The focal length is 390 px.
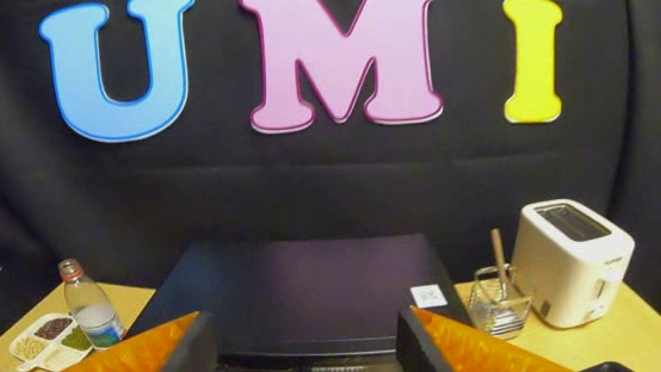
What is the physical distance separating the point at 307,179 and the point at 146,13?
1.605 ft

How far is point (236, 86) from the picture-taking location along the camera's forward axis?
2.239ft

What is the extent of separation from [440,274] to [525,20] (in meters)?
0.65

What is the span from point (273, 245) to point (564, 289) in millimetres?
432

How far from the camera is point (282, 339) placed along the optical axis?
333mm

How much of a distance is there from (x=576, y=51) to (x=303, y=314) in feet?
2.79

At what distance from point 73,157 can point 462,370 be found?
32.90 inches

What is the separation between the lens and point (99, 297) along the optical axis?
0.43 meters

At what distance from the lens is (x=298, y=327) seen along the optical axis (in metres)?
0.35

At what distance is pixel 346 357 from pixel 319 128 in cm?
50.6

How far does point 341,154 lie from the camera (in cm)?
73.8

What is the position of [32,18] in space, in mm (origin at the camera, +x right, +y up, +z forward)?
(-639, 396, 581)

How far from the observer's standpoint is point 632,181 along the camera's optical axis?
79.9 centimetres

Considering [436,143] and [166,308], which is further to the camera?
[436,143]

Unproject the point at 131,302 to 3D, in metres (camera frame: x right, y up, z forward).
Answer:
(-0.385, -0.273, 0.671)

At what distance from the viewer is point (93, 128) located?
2.211ft

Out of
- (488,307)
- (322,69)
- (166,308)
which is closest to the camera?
(166,308)

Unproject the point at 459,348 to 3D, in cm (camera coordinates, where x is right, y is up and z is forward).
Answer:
(4.2, -6.1, 11.1)

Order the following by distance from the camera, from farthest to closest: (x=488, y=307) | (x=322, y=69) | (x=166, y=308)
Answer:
(x=322, y=69) > (x=488, y=307) > (x=166, y=308)

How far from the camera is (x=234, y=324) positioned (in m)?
0.35

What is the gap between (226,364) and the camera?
12.24 inches

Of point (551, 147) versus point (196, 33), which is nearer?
point (196, 33)

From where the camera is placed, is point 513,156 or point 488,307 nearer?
point 488,307
